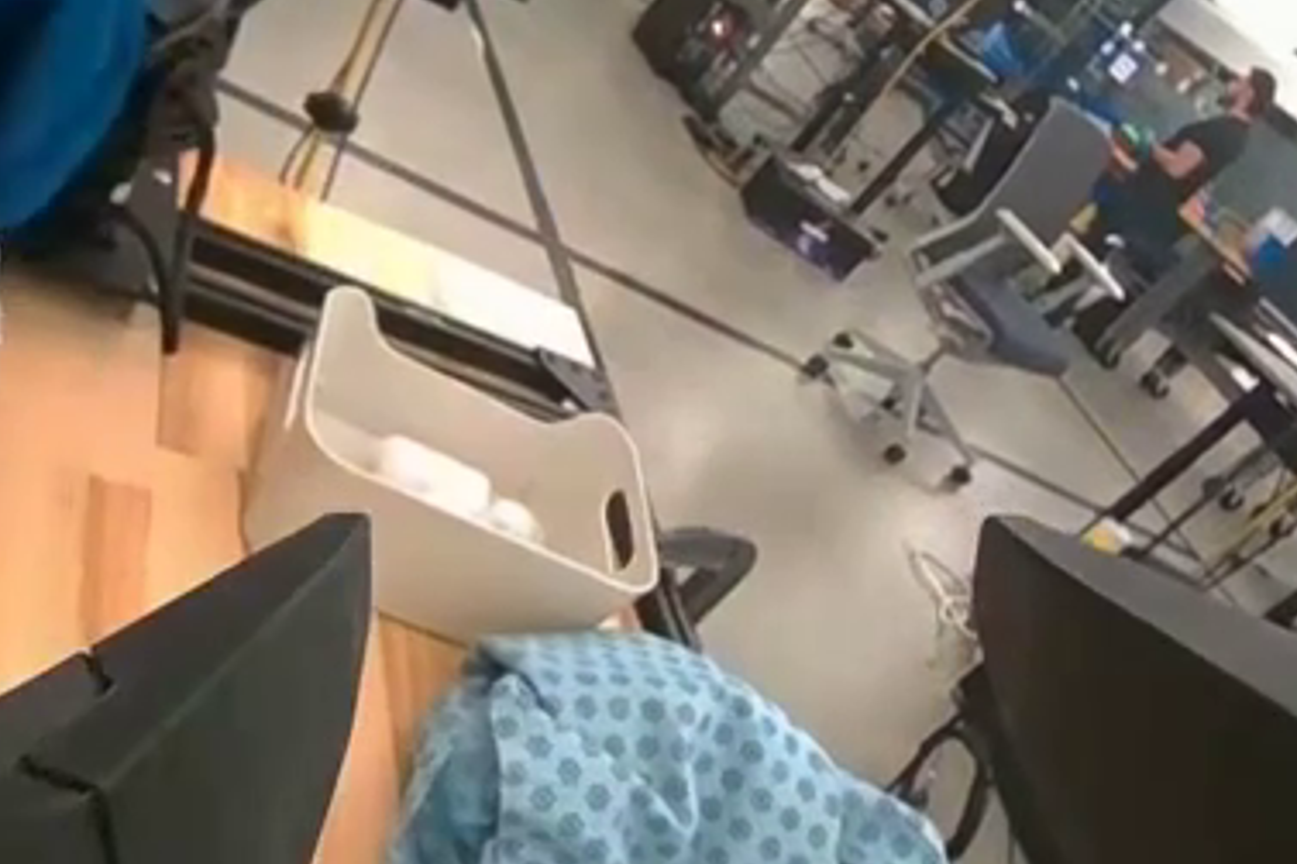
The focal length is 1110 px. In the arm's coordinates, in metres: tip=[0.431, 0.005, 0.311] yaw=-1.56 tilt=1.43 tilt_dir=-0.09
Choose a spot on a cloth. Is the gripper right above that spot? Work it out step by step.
Cloth: at (669, 807)
Going straight down, the gripper lands: below the image
Offset right in the image ≈ 0.196 m
Offset up in the image ≈ 0.212 m
Image right, in the arm's axes = (cos(yaw), sin(yaw)) = (cos(-1.56), sin(-1.56)) = (0.011, -1.000)
Image up, in the arm's axes = (-sin(yaw), cos(yaw)) = (1.000, 0.011)
Move = offset right * image right + offset up * image up = 0.196 * (0.011, -1.000) + 0.212 * (1.000, 0.011) = (0.214, -0.194) m
Target = tip + move = (0.431, 0.005) + (0.214, -0.194) = (0.645, -0.189) m
Length of the move = sqrt(0.214^2 + (-0.194)^2) = 0.289 m
Lined up (within 0.02 m)? 0.289 >= 0.02, so no
